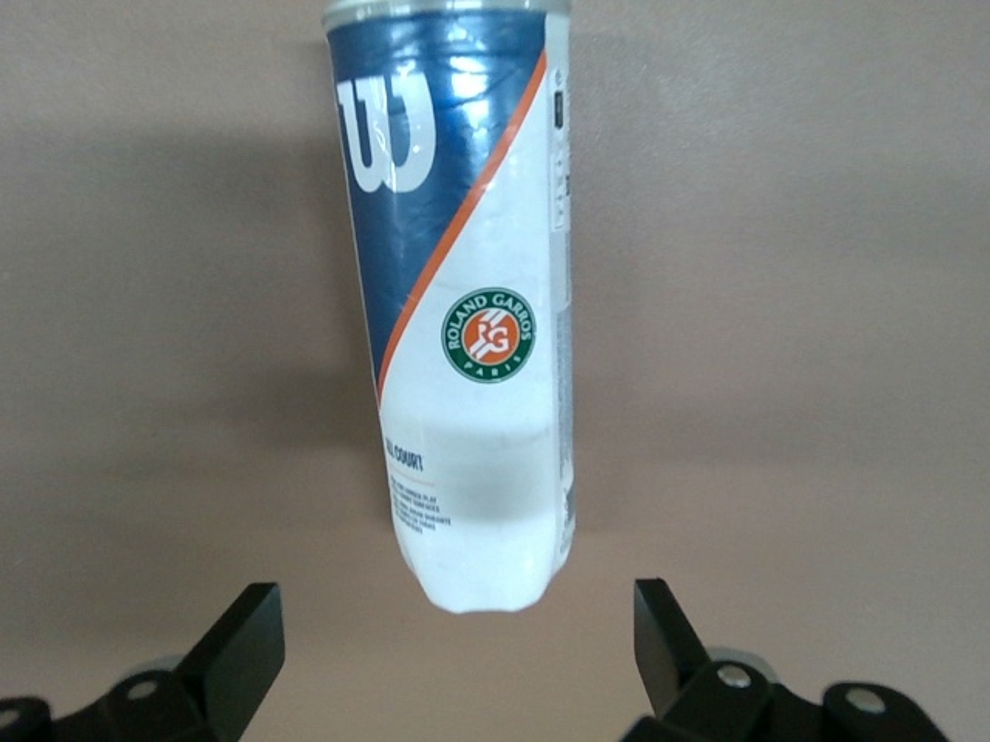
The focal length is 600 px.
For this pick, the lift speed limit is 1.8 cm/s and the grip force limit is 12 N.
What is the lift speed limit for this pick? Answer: 1.8 cm/s
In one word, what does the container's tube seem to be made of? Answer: Plastic
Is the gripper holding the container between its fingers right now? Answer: No, the fingers are open and apart.
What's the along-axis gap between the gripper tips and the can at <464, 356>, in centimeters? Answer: Something like 3.0 cm.
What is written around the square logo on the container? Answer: The logo is round; it says Roland Garros Paris.
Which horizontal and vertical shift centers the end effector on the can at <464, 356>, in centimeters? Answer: Correction is 0.1 cm right and 6.2 cm up.
